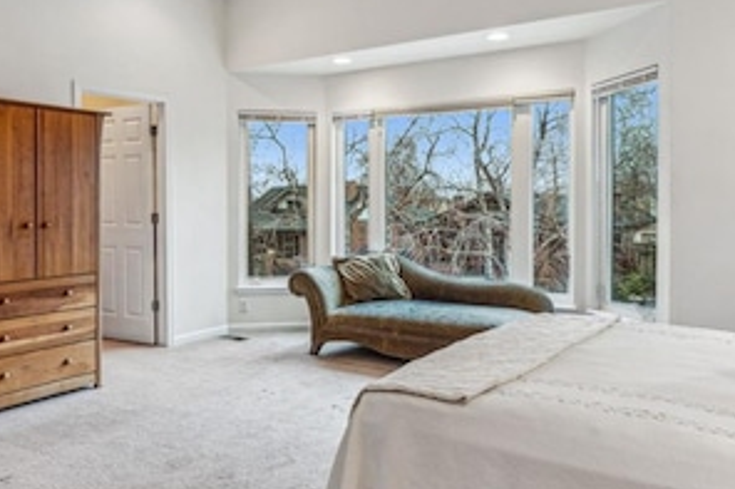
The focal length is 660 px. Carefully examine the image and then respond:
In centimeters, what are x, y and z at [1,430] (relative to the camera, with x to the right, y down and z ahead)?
(-191, 96, 343)

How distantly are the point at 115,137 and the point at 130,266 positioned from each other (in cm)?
111

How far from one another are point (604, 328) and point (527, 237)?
269 cm

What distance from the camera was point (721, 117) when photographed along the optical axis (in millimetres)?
3597

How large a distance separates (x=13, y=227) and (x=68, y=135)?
662 millimetres

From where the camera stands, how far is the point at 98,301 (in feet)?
13.8

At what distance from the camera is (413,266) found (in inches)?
213

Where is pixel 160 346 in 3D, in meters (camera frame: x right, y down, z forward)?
(-1.69, 0.81, 5.33)

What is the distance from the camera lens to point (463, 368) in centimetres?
194

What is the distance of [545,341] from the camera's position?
2.30 metres

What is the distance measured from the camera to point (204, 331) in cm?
563

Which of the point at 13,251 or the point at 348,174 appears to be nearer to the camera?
the point at 13,251

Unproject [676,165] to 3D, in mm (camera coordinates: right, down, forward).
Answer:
(1756, -463, 3751)

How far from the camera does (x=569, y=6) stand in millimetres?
4040

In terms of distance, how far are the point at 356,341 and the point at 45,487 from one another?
2489mm

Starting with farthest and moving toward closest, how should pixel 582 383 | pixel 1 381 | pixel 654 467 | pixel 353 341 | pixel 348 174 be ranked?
pixel 348 174
pixel 353 341
pixel 1 381
pixel 582 383
pixel 654 467

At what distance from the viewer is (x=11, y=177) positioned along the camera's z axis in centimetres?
370

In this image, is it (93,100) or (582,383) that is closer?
(582,383)

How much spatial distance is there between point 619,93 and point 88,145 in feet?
11.6

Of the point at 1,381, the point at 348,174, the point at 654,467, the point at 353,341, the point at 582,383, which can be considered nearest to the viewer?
the point at 654,467

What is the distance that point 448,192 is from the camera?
559 centimetres

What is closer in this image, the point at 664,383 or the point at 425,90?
the point at 664,383

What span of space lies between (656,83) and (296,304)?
3.48 metres
